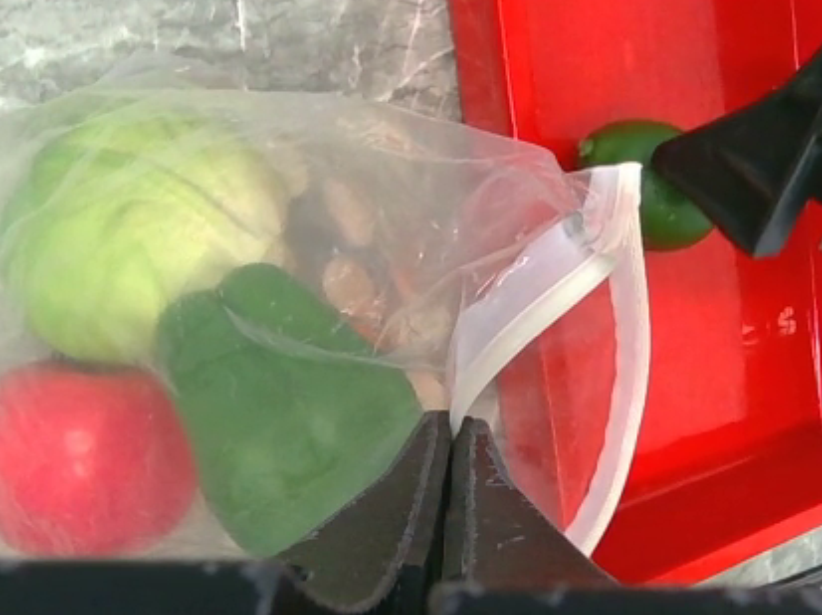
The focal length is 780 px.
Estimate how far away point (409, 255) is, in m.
0.382
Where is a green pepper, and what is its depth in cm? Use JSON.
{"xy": [673, 225], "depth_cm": 39.3}
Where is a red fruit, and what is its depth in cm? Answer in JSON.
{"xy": [84, 470], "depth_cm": 26.3}
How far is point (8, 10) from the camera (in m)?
0.299
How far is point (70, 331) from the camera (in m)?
0.276
